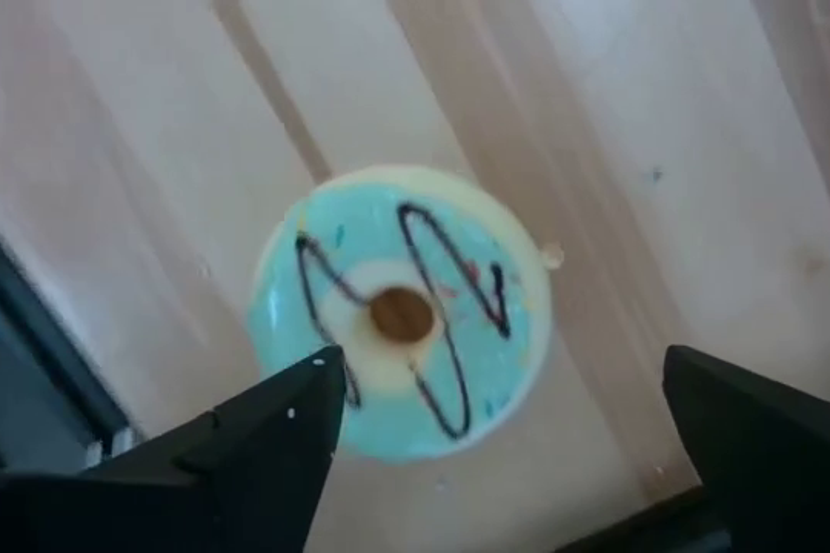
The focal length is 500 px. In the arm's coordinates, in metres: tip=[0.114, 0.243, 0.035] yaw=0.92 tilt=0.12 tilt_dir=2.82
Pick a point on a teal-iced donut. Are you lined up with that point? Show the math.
Teal-iced donut: pixel (403, 314)
Going straight down, the gripper lands at: (503, 336)
Gap right in the image ≈ -0.026 m
Gap up in the image ≈ 0.004 m
Image right, in the arm's axes = (cos(yaw), sin(yaw)) = (cos(0.92), sin(0.92)) = (0.606, 0.796)
Image up, in the arm's axes = (-sin(yaw), cos(yaw)) = (-0.796, 0.606)
Move = gap right × image right + gap up × image up = -0.026 × (0.606, 0.796) + 0.004 × (-0.796, 0.606) = (-0.019, -0.018) m
Goal = tip + move = (0.114, 0.243) + (-0.019, -0.018) = (0.095, 0.225) m
Length of the move = √((-0.019)² + (-0.018)²) = 0.026 m
Lined up (within 0.02 m)? 0.026 ≥ 0.02, so no
